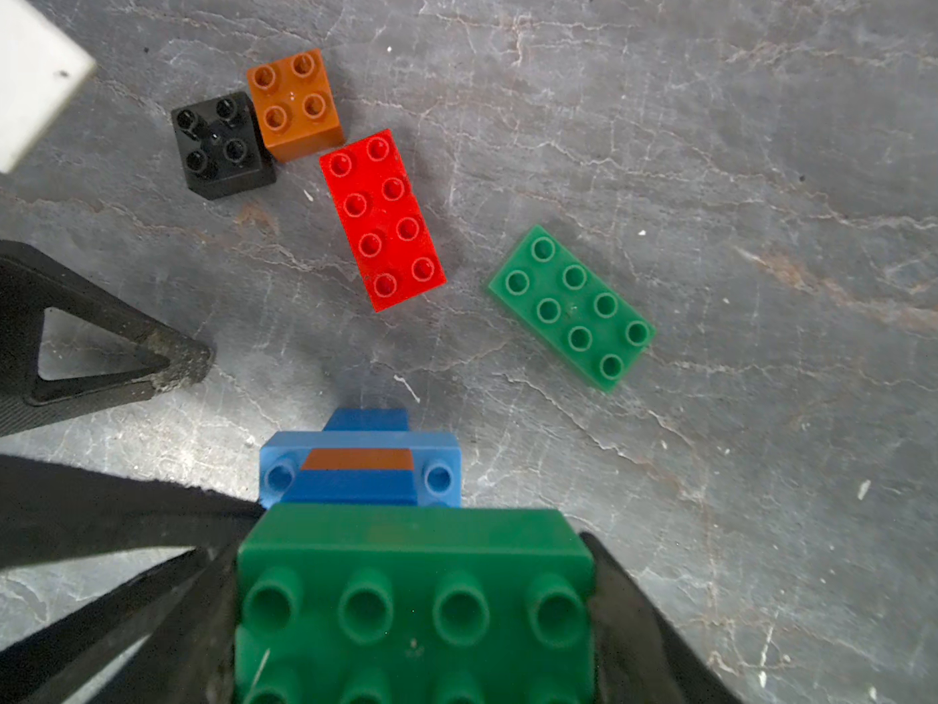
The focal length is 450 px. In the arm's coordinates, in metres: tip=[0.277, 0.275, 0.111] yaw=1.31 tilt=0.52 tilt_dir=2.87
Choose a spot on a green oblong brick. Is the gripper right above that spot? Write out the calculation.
Green oblong brick: at (409, 537)
Spot straight below the gripper: (414, 557)
Offset right in the picture: about -0.001 m
Offset up in the picture: about 0.009 m
Picture right, in the arm's axes = (cos(yaw), sin(yaw)) = (cos(1.31), sin(1.31)) = (0.258, 0.966)
Picture up, in the arm's axes = (-sin(yaw), cos(yaw)) = (-0.966, 0.258)
Move = offset right * picture right + offset up * picture up = -0.001 * (0.258, 0.966) + 0.009 * (-0.966, 0.258) = (-0.009, 0.001) m
Goal = tip + move = (0.277, 0.275) + (-0.009, 0.001) = (0.268, 0.276) m
Distance to move = sqrt((-0.009)^2 + 0.001^2) = 0.009 m
Lined up (within 0.02 m)? 0.009 < 0.02, so yes
